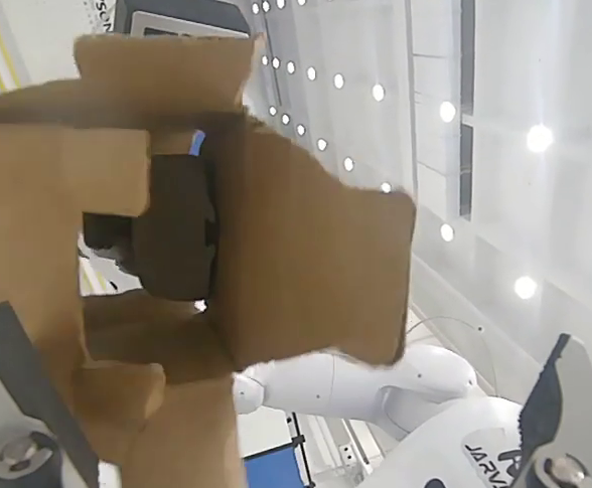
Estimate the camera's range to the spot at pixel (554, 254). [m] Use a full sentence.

From the look of it, the spot at pixel (554, 254) is 4.85 metres from the camera.

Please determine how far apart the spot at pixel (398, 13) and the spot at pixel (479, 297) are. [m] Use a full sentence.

The Euclidean distance from the spot at pixel (398, 13) to the spot at pixel (479, 297) measures 3.55 metres.

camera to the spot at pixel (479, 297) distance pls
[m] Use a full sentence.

The range from the camera to the spot at pixel (479, 297) is 5.96 metres.

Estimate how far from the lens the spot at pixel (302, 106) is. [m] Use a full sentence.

Seen from the camera, the spot at pixel (302, 106) lies at a depth of 8.26 metres.

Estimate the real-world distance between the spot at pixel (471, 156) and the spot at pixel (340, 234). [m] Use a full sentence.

Taking depth into account, the spot at pixel (471, 156) and the spot at pixel (340, 234) are 6.00 metres apart.

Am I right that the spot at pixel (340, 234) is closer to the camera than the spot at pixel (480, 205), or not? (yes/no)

yes

